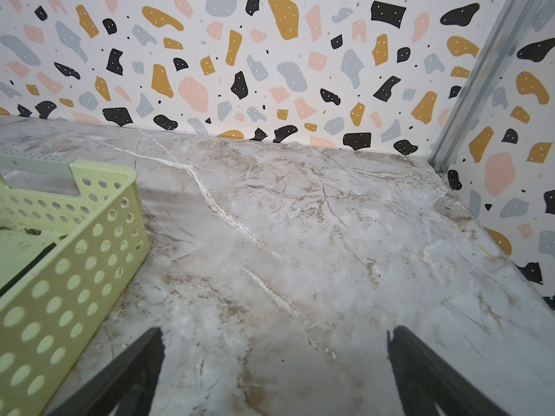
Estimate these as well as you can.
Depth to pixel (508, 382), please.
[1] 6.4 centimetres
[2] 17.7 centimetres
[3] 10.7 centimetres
2
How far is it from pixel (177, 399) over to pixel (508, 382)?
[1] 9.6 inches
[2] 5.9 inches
1
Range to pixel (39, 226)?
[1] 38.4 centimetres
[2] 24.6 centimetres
2
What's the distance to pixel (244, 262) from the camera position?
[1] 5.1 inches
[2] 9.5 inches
2
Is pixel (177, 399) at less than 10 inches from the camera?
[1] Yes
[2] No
1
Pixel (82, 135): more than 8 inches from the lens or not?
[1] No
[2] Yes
2
